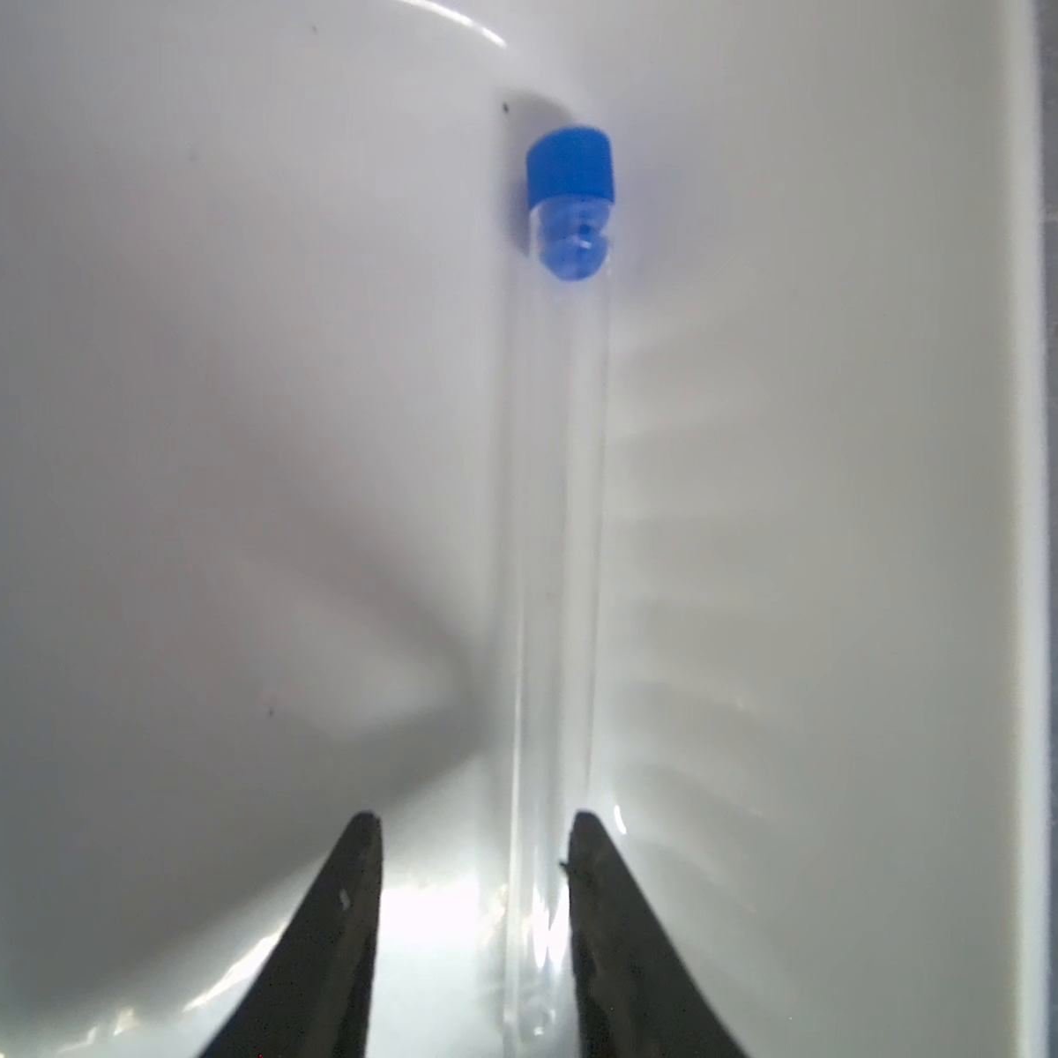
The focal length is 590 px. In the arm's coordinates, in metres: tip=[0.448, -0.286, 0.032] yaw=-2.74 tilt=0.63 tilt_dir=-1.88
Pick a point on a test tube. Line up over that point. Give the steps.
Test tube: at (557, 550)
Going straight down, the gripper lands at: (433, 806)
Error right in the image ≈ 0.025 m
Error up in the image ≈ 0.044 m
Image right, in the arm's axes = (cos(yaw), sin(yaw)) = (cos(-2.74), sin(-2.74)) = (-0.920, -0.391)
Image up, in the arm's axes = (-sin(yaw), cos(yaw)) = (0.391, -0.920)
Move = error right × image right + error up × image up = 0.025 × (-0.920, -0.391) + 0.044 × (0.391, -0.920) = (-0.006, -0.050) m
Target = tip + move = (0.448, -0.286) + (-0.006, -0.050) = (0.442, -0.336) m
Length of the move = √((-0.006)² + (-0.050)²) = 0.050 m
Already lined up (within 0.02 m)? 0.050 ≥ 0.02, so no
